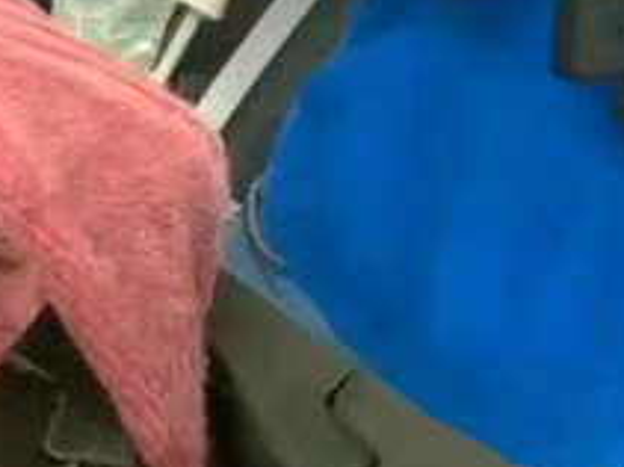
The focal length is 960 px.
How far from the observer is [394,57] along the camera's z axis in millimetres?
780

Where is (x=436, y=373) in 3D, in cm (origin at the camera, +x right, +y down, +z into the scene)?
(9.1, 10.9, 81.6)

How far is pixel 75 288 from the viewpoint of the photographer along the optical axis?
7.9cm

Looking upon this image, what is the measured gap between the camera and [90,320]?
8.0 cm

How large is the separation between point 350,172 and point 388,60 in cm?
9.9

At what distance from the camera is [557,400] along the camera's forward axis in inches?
31.07

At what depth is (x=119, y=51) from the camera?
2475 millimetres

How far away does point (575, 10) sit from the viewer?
544 mm

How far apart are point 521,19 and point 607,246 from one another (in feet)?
0.552

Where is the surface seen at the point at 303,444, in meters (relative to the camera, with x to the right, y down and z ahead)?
(-0.001, 0.014, 0.068)

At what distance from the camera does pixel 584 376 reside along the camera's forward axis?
77.4 cm

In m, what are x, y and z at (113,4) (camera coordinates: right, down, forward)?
(-0.512, -0.597, 2.427)

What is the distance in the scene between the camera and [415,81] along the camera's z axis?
0.771 m

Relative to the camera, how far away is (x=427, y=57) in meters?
0.761
